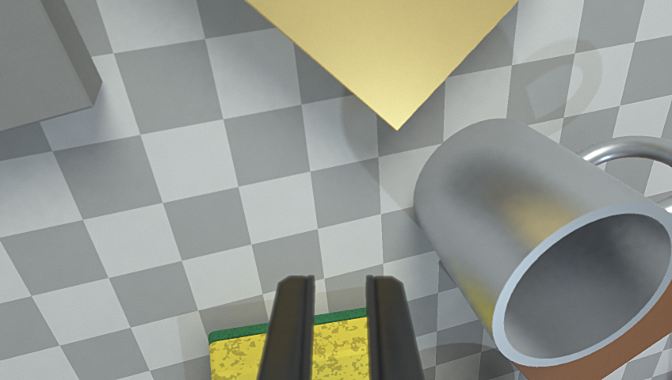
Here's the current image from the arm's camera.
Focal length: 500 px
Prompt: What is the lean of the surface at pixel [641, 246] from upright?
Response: Approx. 1°

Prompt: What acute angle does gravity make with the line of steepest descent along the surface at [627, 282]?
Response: Approx. 1°

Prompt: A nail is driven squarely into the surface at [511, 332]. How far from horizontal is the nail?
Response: Approx. 1°

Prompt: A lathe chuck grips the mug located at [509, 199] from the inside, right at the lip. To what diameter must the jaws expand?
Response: Approx. 68 millimetres

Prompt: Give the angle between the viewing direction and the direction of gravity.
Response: Approx. 35°

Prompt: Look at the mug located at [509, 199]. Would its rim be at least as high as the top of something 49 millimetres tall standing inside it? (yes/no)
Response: Yes

